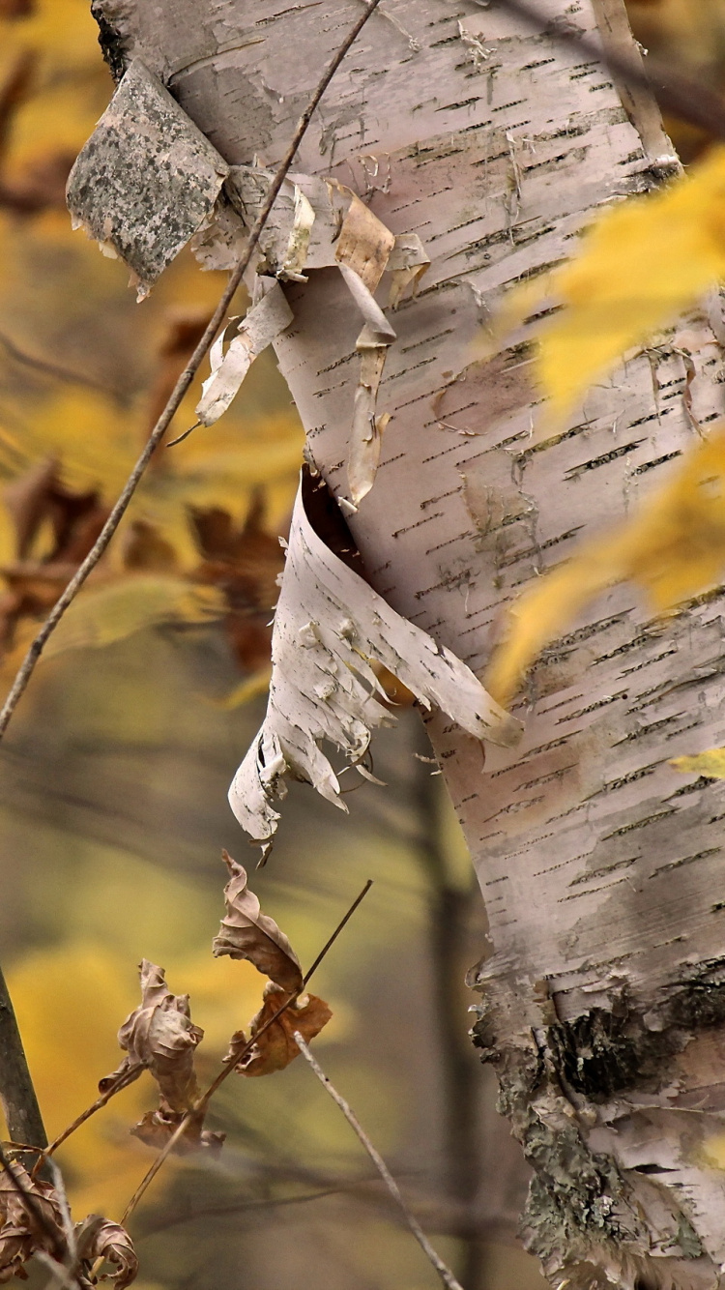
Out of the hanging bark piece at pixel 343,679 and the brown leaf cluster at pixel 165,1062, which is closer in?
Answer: The hanging bark piece
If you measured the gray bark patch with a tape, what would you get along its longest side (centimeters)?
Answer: 7.7 cm
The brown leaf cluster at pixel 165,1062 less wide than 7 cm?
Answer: Yes
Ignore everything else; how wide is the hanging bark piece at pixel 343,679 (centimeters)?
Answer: 9.1 cm
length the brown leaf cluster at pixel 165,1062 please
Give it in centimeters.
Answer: 8.2 cm
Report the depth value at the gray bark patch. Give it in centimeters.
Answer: 40.9 cm
